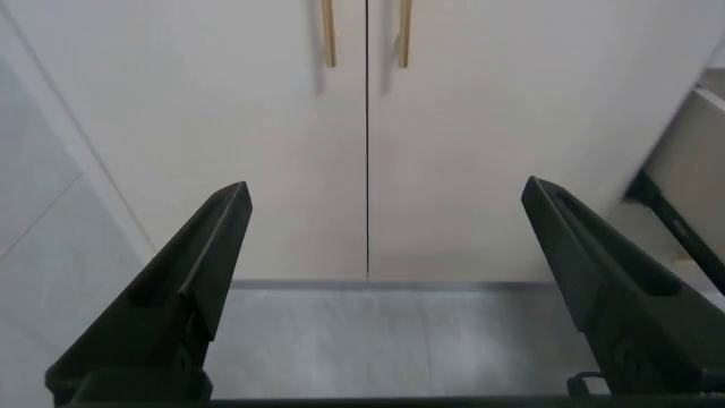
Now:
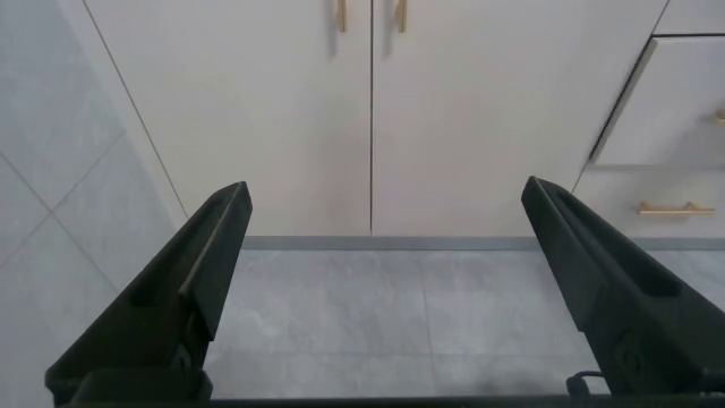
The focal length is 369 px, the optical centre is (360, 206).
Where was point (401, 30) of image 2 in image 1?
[402, 65]
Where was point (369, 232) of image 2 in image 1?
[366, 276]
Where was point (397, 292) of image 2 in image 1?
[396, 341]
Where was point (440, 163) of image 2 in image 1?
[446, 208]
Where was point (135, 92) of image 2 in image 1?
[90, 130]
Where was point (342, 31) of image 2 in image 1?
[331, 66]
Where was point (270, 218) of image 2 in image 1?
[257, 256]
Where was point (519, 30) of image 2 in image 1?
[545, 64]
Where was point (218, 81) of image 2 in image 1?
[186, 119]
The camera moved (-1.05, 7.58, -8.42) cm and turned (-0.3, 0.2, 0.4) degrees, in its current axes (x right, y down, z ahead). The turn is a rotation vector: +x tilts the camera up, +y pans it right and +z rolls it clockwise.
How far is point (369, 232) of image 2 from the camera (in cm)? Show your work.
In image 1: (366, 276)
Lens distortion: small
Corrected for the turn = (366, 276) rotated by (0.3, -0.2, -0.4) degrees = (365, 274)
Disparity in y = 274 - 232 = 42 px
Pixels from centre = 274 - 206 = 68 px
Depth = (focal length · move down - pixels from centre · move ahead) / disparity = (369 · 7.58 - 68 · (-8.42)) / 42 = (2797.02 - (-572.56)) / 42 = 3369.58 / 42 = 80.2 cm
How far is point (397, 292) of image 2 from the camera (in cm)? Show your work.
In image 1: (396, 341)
Lens distortion: small
Corrected for the turn = (396, 341) rotated by (0.3, -0.2, -0.4) degrees = (396, 339)
Disparity in y = 339 - 292 = 47 px
Pixels from centre = 339 - 206 = 133 px
Depth = (focal length · move down - pixels from centre · move ahead) / disparity = (369 · 7.58 - 133 · (-8.42)) / 47 = (2797.02 - (-1119.86)) / 47 = 3916.88 / 47 = 83.3 cm
